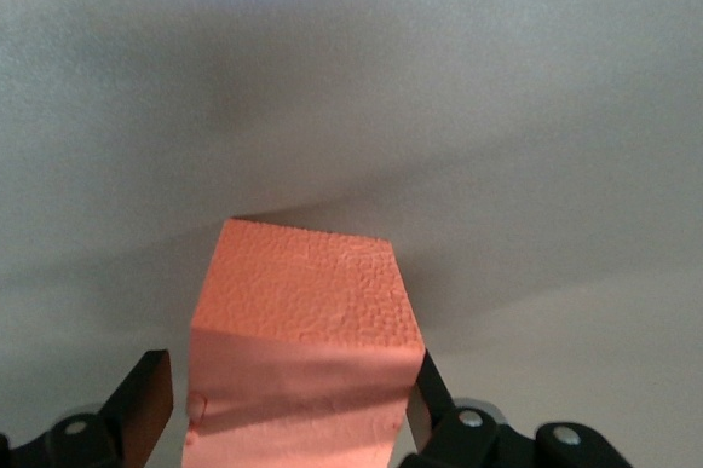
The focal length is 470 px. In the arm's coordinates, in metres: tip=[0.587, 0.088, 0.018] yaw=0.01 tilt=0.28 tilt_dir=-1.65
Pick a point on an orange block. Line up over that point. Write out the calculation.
Orange block: pixel (306, 342)
Going straight down, the gripper lands at: (288, 363)
Offset right in the image ~ 0.009 m
Offset up in the image ~ 0.038 m
Image right, in the arm's axes = (cos(yaw), sin(yaw)) = (cos(0.01), sin(0.01)) = (1.000, 0.010)
Image up, in the arm's axes = (-sin(yaw), cos(yaw)) = (-0.010, 1.000)
Move = offset right * image right + offset up * image up = 0.009 * (1.000, 0.010) + 0.038 * (-0.010, 1.000) = (0.009, 0.038) m
Goal = tip + move = (0.587, 0.088) + (0.009, 0.038) = (0.596, 0.126) m
Distance to move = sqrt(0.009**2 + 0.038**2) = 0.039 m
Lined up to begin with (within 0.02 m)? 0.039 >= 0.02, so no
